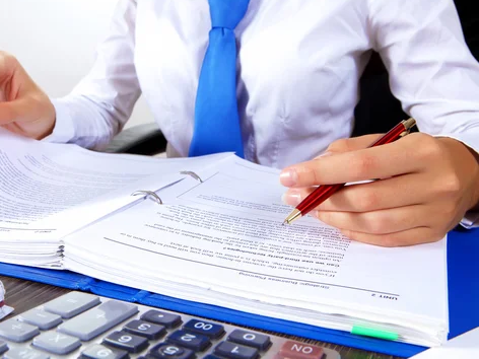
Pick the nearer of the paper page seen at [260, 248] and the necktie knot seen at [227, 9].
The paper page.

What depth would a depth sensor at the camera report for the red pen seen at [333, 189]? In centimetres, please. Roughly is fine.
50 cm.

distance camera the surface at [57, 254]
In centimetres, please. Roughly is fine.
49 cm.

In terms of depth, which comes first from the camera: the surface at [315, 299] or the surface at [264, 111]?
The surface at [315, 299].

From the camera's point of view, is the surface at [273, 262] more than 100 cm away? (yes/no)
No.

